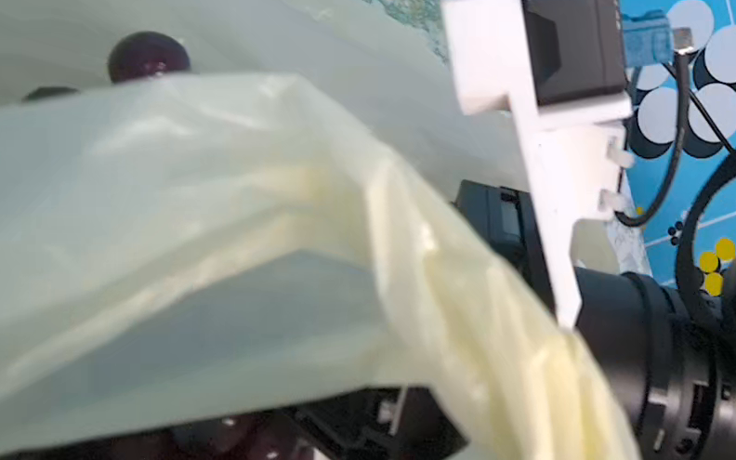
In terms of distance to the camera, which is greater: the point at x=617, y=348 or the point at x=512, y=72?

The point at x=617, y=348.

How far is the point at x=316, y=441 from me, looking through this camera?

Around 198 millimetres.

Quick one: depth of the point at x=552, y=111?

Around 152 millimetres.

Determine the distance from the point at x=512, y=72 to the point at x=552, y=111.

Around 14 millimetres.

what is distance between the point at x=316, y=441 and the point at x=617, y=348

Around 86 millimetres.

